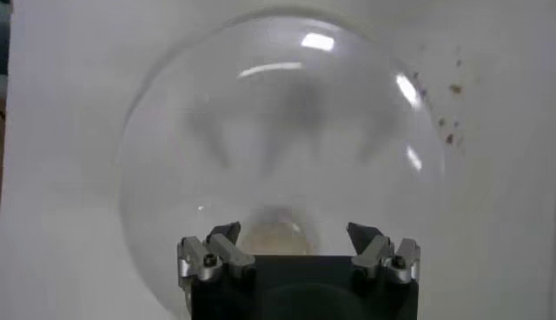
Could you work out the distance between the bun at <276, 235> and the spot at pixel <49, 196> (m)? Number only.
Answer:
0.217
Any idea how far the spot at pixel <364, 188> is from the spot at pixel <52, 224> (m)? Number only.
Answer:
0.305
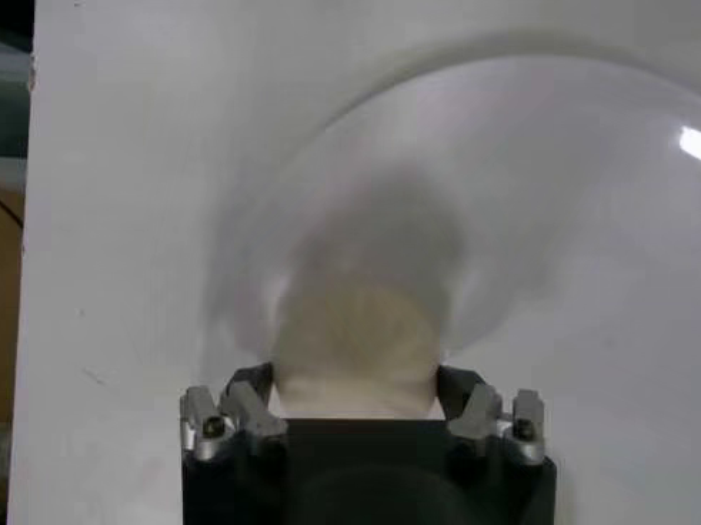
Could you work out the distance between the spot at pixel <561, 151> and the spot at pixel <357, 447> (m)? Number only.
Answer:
0.172
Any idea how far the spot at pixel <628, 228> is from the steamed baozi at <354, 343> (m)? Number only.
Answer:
0.147
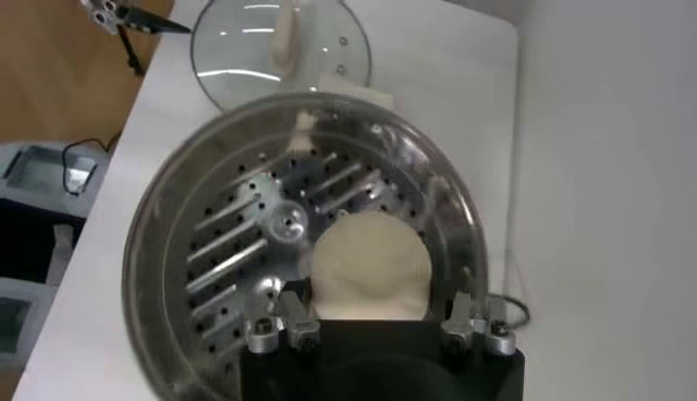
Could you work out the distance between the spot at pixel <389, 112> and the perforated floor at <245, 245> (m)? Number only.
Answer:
0.186
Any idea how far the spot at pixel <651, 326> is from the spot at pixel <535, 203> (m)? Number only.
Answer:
0.246
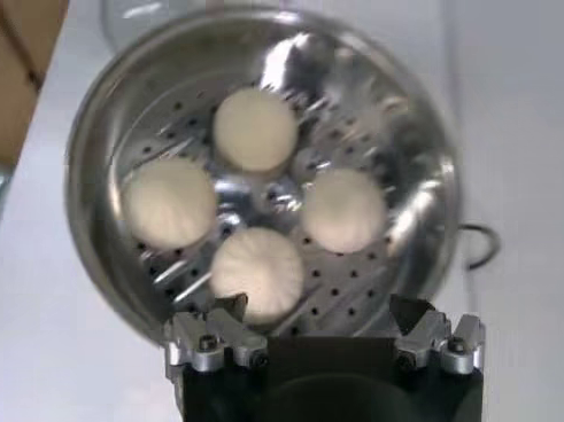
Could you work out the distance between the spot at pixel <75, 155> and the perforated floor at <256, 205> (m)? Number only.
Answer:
0.146
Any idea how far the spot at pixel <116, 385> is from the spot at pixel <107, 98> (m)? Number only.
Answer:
0.307
